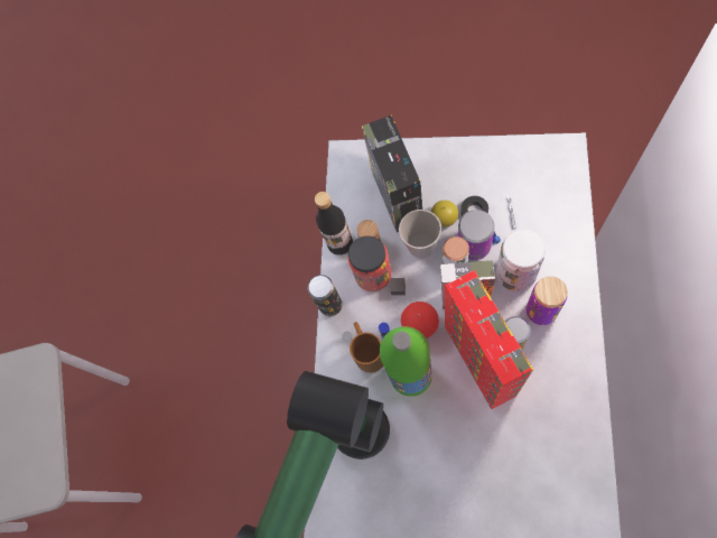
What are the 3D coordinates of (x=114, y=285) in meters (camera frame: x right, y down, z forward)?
(-0.867, 0.058, 2.338)

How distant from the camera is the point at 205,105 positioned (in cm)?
255.2

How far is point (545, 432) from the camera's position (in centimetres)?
130.4

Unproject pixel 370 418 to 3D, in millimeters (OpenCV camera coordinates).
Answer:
(21, 262, 1153)

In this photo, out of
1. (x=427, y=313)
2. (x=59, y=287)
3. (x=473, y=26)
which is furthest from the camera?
(x=473, y=26)

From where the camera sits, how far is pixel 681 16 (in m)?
2.423

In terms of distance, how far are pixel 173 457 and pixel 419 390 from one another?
1125mm

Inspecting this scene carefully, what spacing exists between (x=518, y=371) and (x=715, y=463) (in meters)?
0.443

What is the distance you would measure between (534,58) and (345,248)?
1.401 m

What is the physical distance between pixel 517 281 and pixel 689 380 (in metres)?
0.391

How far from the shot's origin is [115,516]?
2.064 m

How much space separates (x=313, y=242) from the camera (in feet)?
7.541

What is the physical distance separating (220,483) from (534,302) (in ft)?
4.130

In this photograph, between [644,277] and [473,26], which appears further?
[473,26]

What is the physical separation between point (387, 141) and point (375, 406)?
1.744 ft

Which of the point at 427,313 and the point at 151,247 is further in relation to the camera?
the point at 151,247

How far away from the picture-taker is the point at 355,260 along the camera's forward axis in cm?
133.2

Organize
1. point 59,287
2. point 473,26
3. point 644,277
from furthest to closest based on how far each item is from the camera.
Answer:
point 473,26
point 59,287
point 644,277

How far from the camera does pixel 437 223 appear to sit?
139.7cm

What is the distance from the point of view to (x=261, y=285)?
2268mm

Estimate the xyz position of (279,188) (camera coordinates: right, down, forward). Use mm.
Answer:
(-287, -291, 2387)

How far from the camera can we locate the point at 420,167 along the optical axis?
5.041 feet

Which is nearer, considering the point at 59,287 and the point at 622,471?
the point at 622,471
